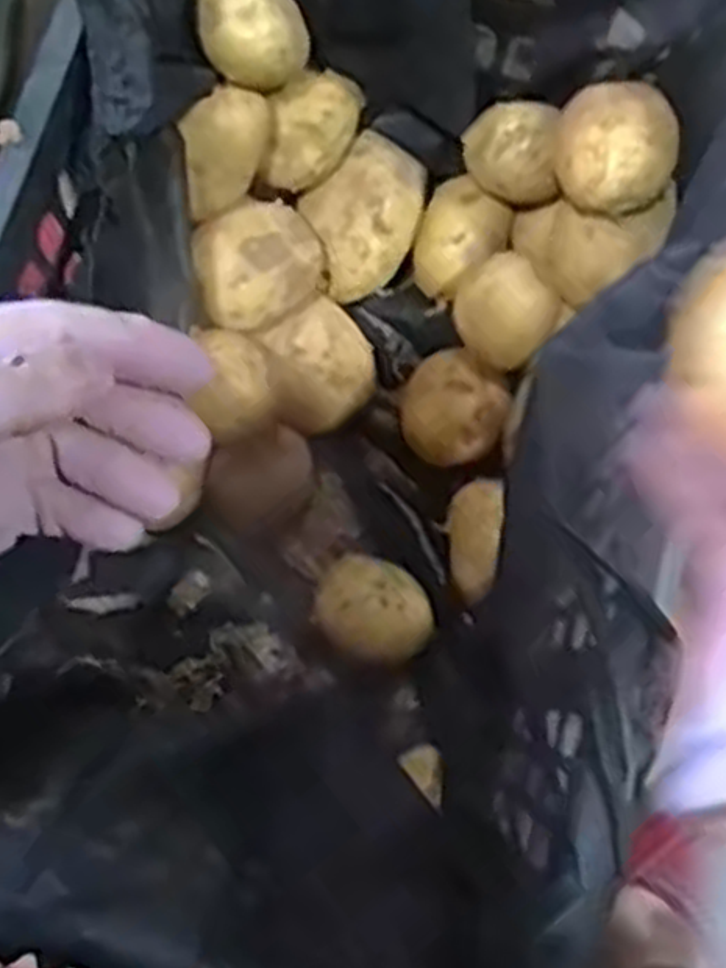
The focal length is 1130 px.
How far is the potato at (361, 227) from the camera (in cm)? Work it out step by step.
Opposite edges: (427, 182), (326, 289)
Real span ≈ 9.3 cm
Span in pixels = √((427 - 326)² + (289 - 182)²) = 147 px
Distance = focal length · real span / span in pixels = 1130 · 9.3 / 147 = 71.5 cm
